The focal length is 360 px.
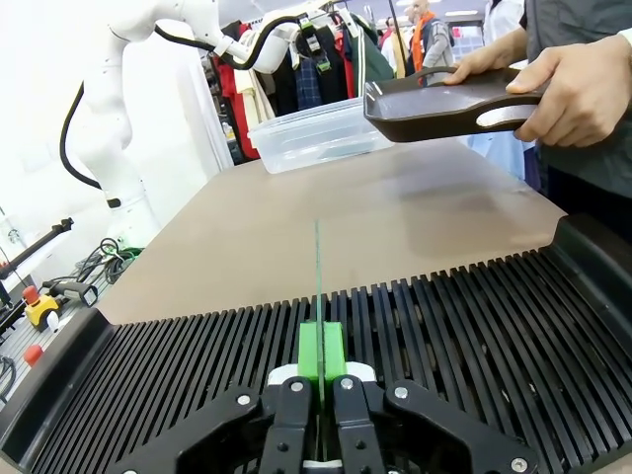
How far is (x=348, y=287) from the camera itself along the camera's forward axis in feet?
0.975

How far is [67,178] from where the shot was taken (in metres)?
1.883

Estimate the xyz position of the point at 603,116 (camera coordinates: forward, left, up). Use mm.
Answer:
(216, -241, 108)

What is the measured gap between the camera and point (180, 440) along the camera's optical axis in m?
0.084

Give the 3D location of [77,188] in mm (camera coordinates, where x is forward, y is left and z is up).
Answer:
(1912, 1537, 361)

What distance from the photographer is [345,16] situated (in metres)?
1.620

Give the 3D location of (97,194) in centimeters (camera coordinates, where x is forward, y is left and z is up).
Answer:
(192.7, 137.5, 31.5)

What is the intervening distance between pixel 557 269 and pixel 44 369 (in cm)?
42.6

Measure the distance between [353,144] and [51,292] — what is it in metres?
0.865

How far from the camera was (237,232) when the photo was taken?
0.489 m

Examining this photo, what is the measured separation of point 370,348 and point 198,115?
6.536ft

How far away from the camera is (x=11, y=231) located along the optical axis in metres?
0.925

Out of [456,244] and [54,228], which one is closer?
[456,244]

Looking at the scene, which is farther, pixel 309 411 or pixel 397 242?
pixel 397 242

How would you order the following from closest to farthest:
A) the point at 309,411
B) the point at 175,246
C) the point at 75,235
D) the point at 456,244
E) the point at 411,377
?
the point at 309,411
the point at 411,377
the point at 456,244
the point at 175,246
the point at 75,235

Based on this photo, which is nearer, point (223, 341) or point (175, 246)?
point (223, 341)

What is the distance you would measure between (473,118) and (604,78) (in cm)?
13.3

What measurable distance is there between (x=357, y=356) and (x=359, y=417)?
123mm

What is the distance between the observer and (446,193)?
1.425 ft

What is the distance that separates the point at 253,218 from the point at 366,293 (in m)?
0.297

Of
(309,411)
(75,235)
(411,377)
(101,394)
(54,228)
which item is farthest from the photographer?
(75,235)

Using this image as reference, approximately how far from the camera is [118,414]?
0.205 m

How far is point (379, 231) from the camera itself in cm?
38.1
